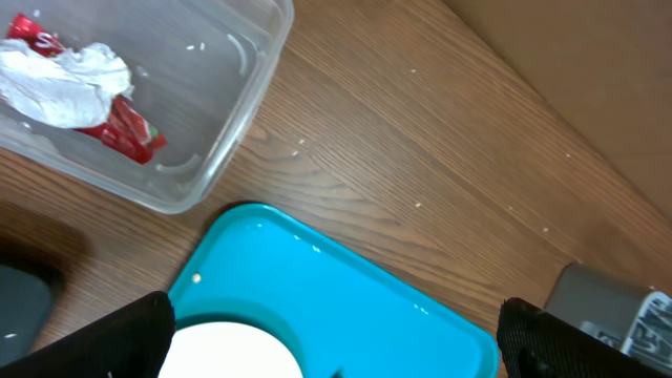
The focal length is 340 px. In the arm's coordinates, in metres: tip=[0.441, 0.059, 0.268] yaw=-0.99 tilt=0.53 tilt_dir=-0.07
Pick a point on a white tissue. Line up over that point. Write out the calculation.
White tissue: at (61, 88)
Where the gripper would land: (249, 212)
Offset right in the picture ≈ -0.141 m
Offset up in the picture ≈ 0.101 m
Picture right, in the arm's axes = (cos(yaw), sin(yaw)) = (cos(-0.99), sin(-0.99)) = (0.549, -0.836)
Picture up, in the arm's axes = (-sin(yaw), cos(yaw)) = (0.836, 0.549)
Move = offset right × picture right + offset up × picture up = -0.141 × (0.549, -0.836) + 0.101 × (0.836, 0.549) = (0.007, 0.173) m
New position = tip + move = (0.441, 0.059) + (0.007, 0.173) = (0.448, 0.232) m
Distance to move = √(0.007² + 0.173²) = 0.173 m
Lined up before the move (within 0.02 m)? 0.173 ≥ 0.02, so no
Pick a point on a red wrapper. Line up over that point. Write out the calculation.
Red wrapper: at (127, 134)
Where the gripper would land: (249, 212)
Offset right in the picture ≈ -0.102 m
Offset up in the picture ≈ 0.071 m
Picture right, in the arm's axes = (cos(yaw), sin(yaw)) = (cos(-0.99), sin(-0.99)) = (0.549, -0.836)
Picture up, in the arm's axes = (-sin(yaw), cos(yaw)) = (0.836, 0.549)
Move = offset right × picture right + offset up × picture up = -0.102 × (0.549, -0.836) + 0.071 × (0.836, 0.549) = (0.003, 0.124) m
New position = tip + move = (0.441, 0.059) + (0.003, 0.124) = (0.444, 0.183) m
Distance to move = √(0.003² + 0.124²) = 0.124 m
Lined up before the move (within 0.02 m)? 0.124 ≥ 0.02, so no
